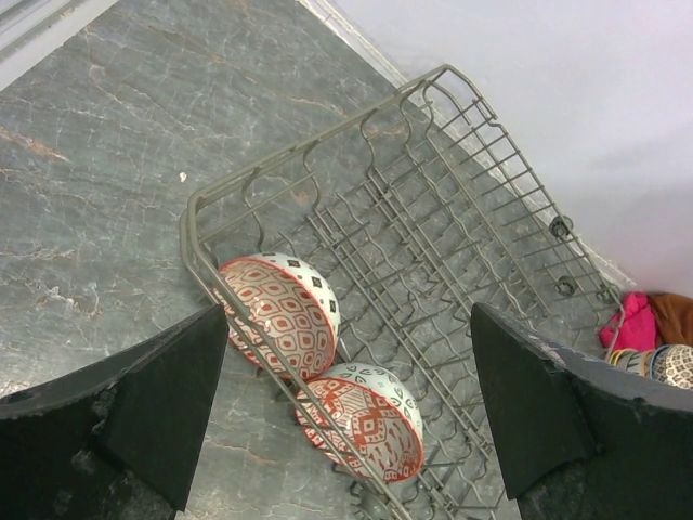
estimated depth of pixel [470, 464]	488 mm
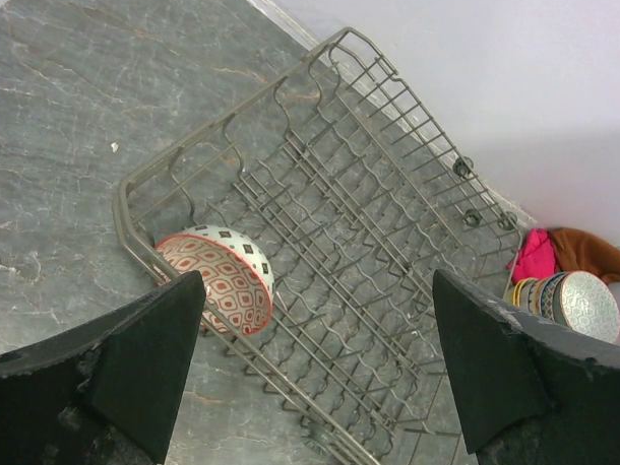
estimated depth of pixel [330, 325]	491 mm
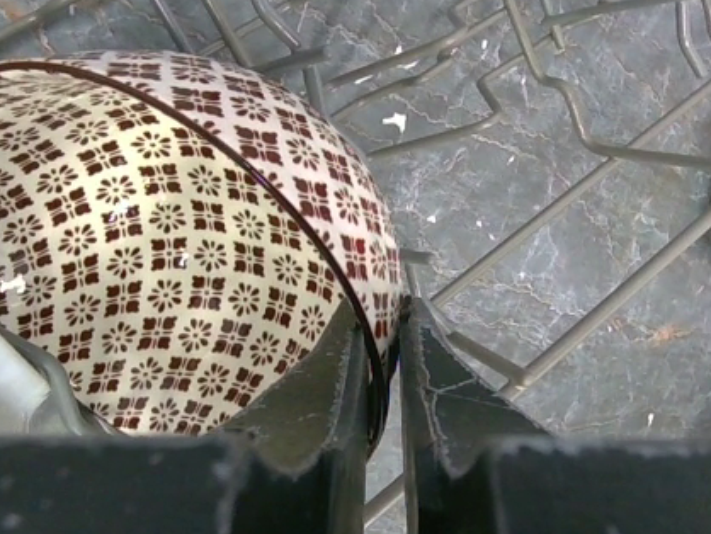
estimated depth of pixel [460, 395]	90 mm
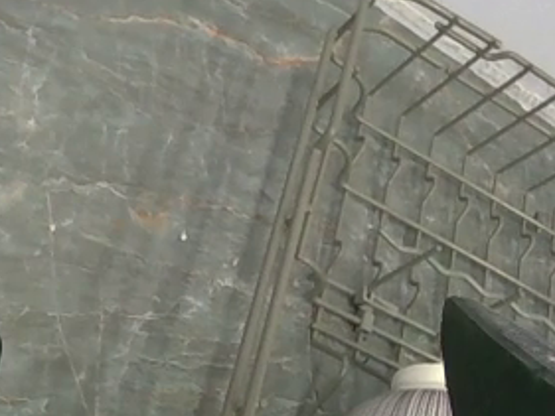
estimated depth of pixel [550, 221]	593 mm
